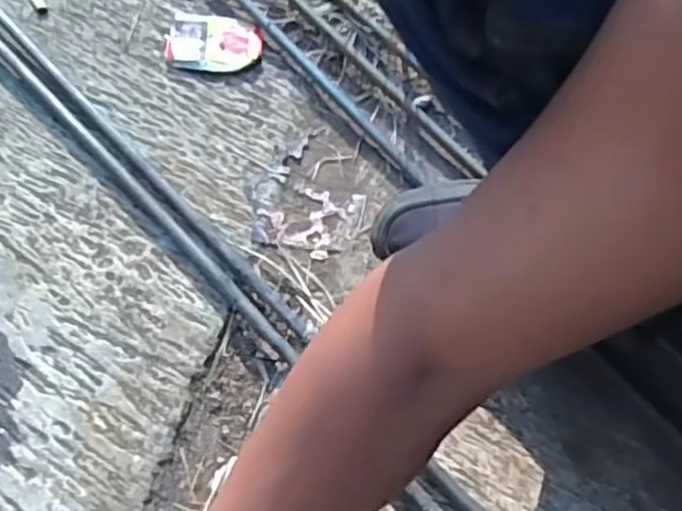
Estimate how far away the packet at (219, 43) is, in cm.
68.7
